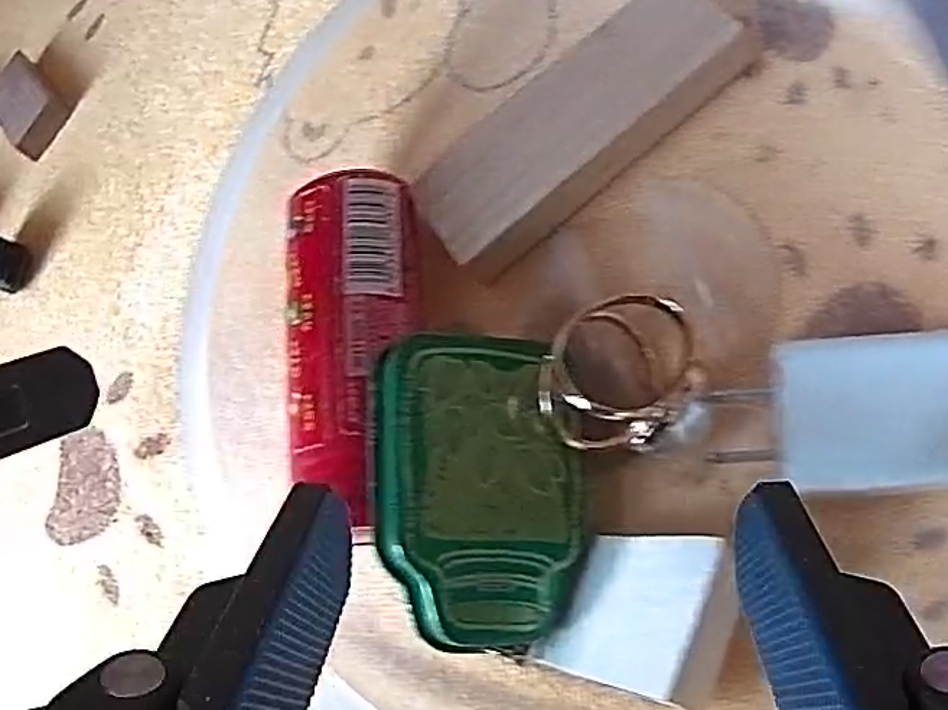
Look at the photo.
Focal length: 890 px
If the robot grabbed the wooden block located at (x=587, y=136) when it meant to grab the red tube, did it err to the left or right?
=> right
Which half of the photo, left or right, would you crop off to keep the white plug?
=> left
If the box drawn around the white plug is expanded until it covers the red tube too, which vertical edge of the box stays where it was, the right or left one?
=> right
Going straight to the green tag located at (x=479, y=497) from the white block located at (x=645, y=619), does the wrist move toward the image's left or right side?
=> left
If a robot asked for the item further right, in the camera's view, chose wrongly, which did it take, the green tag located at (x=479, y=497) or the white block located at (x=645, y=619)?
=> the green tag
